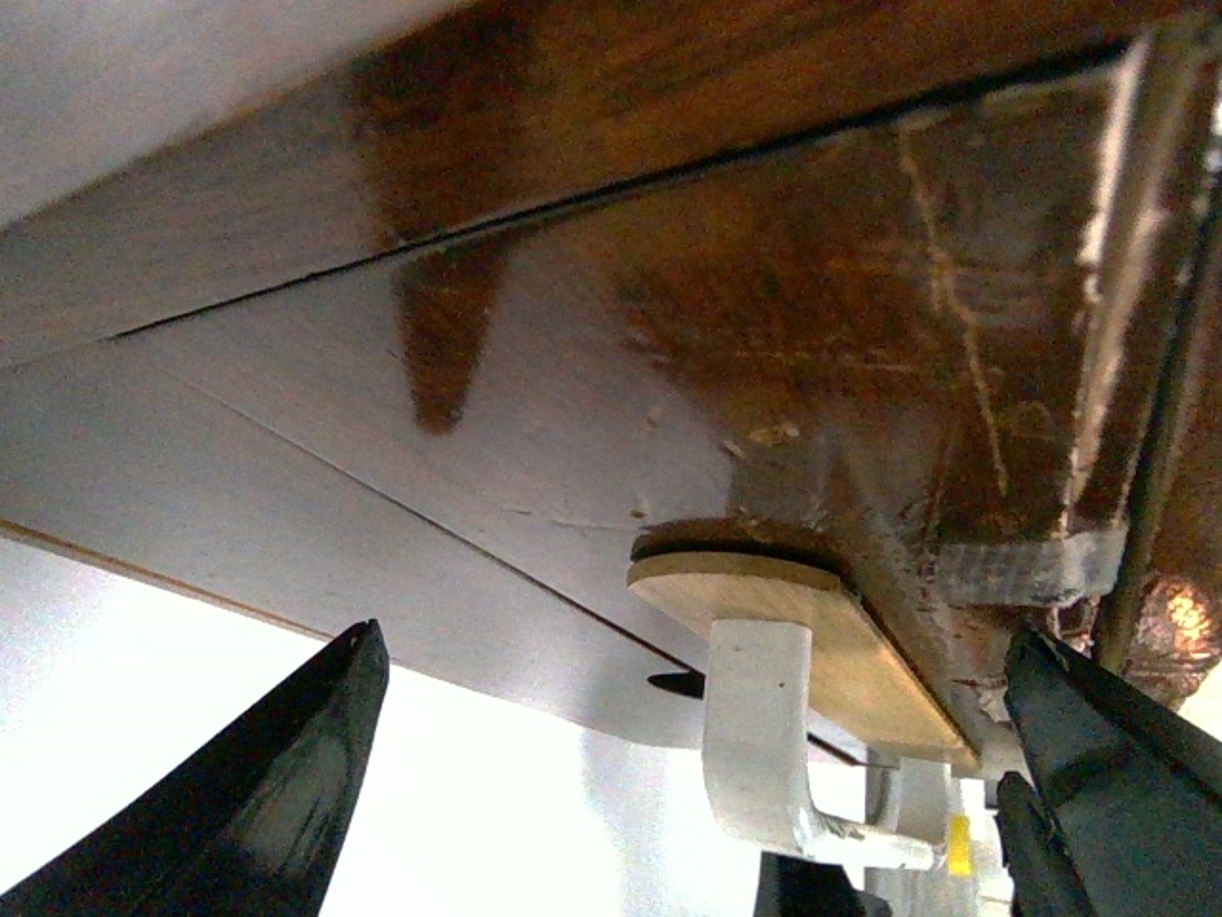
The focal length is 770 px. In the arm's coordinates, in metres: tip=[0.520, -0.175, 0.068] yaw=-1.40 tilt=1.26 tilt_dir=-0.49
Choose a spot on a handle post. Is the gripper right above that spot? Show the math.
Handle post: pixel (758, 736)
Going straight down, the gripper lands at: (677, 630)
Gap right in the image ≈ 0.010 m
Gap up in the image ≈ -0.013 m
Image right, in the arm's axes = (cos(yaw), sin(yaw)) = (cos(-1.40), sin(-1.40)) = (0.170, -0.985)
Image up, in the arm's axes = (-sin(yaw), cos(yaw)) = (0.985, 0.170)
Move = gap right × image right + gap up × image up = 0.010 × (0.170, -0.985) + (-0.013) × (0.985, 0.170) = (-0.011, -0.012) m
New position = tip + move = (0.520, -0.175) + (-0.011, -0.012) = (0.509, -0.187) m
Length of the move = √((-0.011)² + (-0.012)²) = 0.016 m
Lined up (within 0.02 m)? 0.016 < 0.02, so yes
